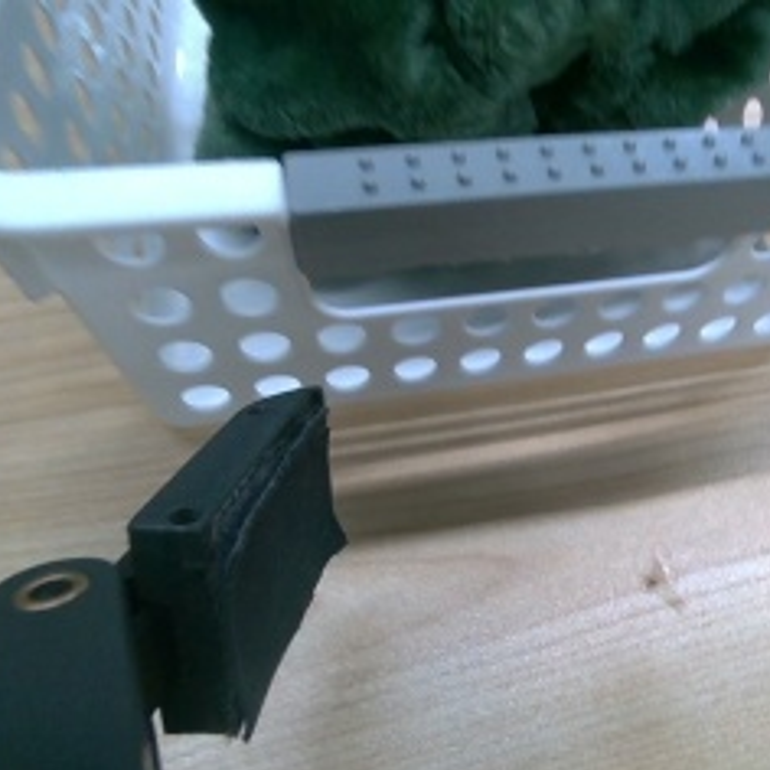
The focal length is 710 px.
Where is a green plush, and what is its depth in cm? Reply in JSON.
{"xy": [337, 73], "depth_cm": 13.2}
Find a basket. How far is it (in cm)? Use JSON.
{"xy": [461, 233], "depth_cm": 10.1}
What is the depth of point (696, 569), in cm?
14.9
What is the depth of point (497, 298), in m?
0.135
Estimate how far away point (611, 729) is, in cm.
13.0
